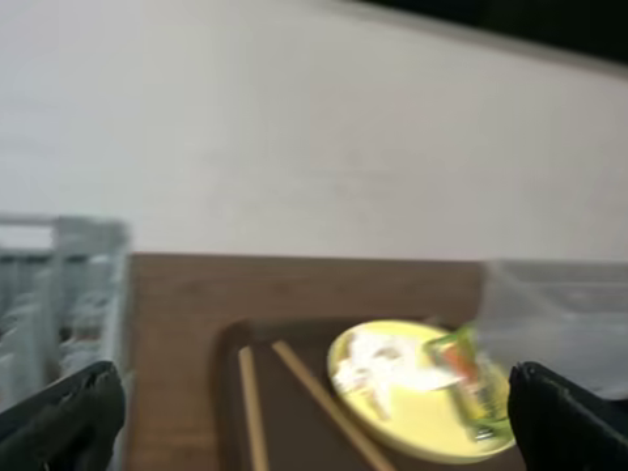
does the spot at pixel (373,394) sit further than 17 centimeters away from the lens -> yes
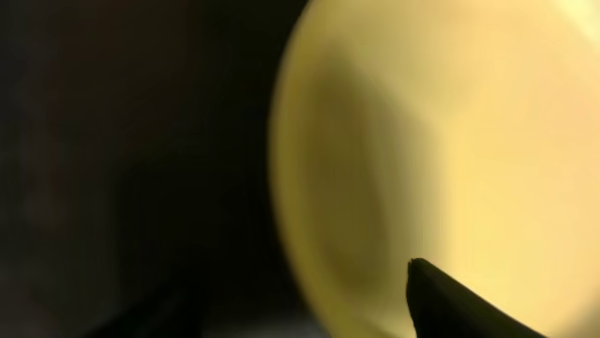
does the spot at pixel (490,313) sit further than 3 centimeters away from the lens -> yes
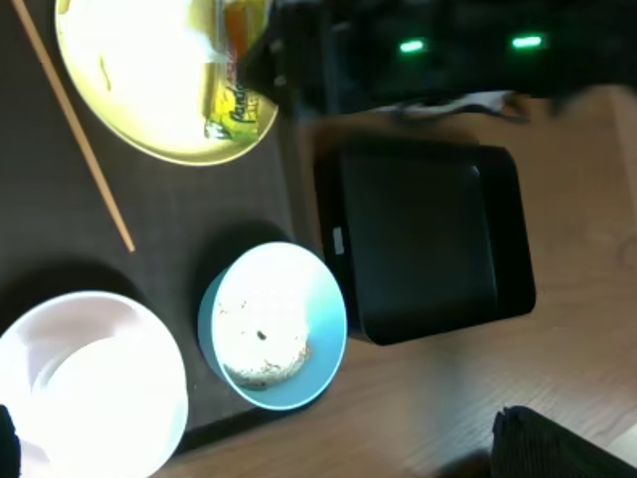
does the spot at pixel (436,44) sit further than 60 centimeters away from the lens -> no
